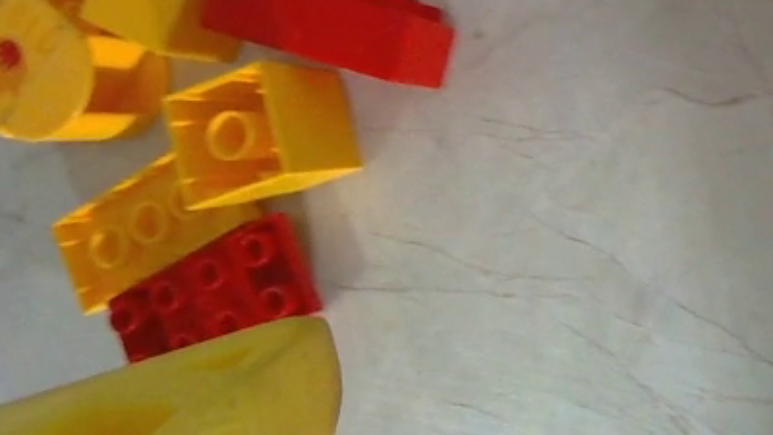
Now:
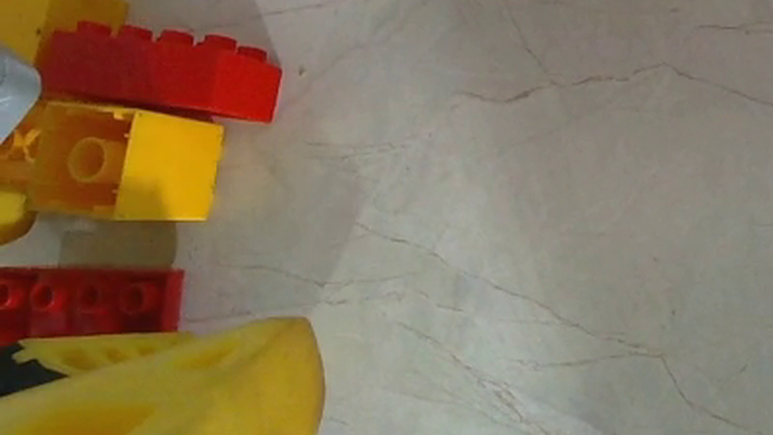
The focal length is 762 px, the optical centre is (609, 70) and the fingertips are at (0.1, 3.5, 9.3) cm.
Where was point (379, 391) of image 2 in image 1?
[543, 394]
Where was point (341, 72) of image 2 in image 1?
[524, 44]
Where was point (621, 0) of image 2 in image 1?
out of view
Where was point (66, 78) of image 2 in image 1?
[226, 18]
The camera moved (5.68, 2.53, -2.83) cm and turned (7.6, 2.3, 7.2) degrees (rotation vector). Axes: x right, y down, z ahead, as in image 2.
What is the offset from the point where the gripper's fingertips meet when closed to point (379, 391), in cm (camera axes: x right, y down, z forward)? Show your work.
Same point in image 1: (543, 394)
Lens distortion: small
Without the rotation = (543, 394) rotated by (-7.6, -2.3, -7.2) degrees = (557, 531)
Parallax in x = 557 - 379 = 178 px
Pixels from centre = 557 - 609 = -52 px
Depth = (focal length · move right - pixels from centre · move ahead) / parallax = (762 · 5.68 - (-52) · (-2.83)) / 178 = (4328.16 - 147.16) / 178 = 4181 / 178 = 23.5 cm
Right of the camera = (x - centre x) · depth / focal length = (379 - 609) · 23.5 / 762 = -7.1 cm
Down from the camera = (y - centre y) · depth / focal length = (391 - 70) · 23.5 / 762 = 9.9 cm
From the fingertips = (right, down, depth) - fingertips = (-7.1, 9.9, 23.5) - (0.1, 3.5, 9.3) = (-7.2, 6.4, 14.2) cm
Between the fingers? no
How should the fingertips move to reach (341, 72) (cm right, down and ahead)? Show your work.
Same point in image 1: (524, 44)
Lens distortion: small
Without the rotation = (524, 44) rotated by (-7.6, -2.3, -7.2) degrees = (496, 158)
Parallax in x = 496 - 341 = 155 px
Pixels from centre = 496 - 609 = -113 px
Depth = (focal length · move right - pixels from centre · move ahead) / parallax = (762 · 5.68 - (-113) · (-2.83)) / 155 = (4328.16 - 319.79) / 155 = 4008.37 / 155 = 25.9 cm
Right of the camera = (x - centre x) · depth / focal length = (341 - 609) · 25.9 / 762 = -9.1 cm
Down from the camera = (y - centre y) · depth / focal length = (72 - 70) · 25.9 / 762 = 0.1 cm
From the fingertips = (right, down, depth) - fingertips = (-9.1, 0.1, 25.9) - (0.1, 3.5, 9.3) = (-9.2, -3.4, 16.6) cm
Between the fingers? no
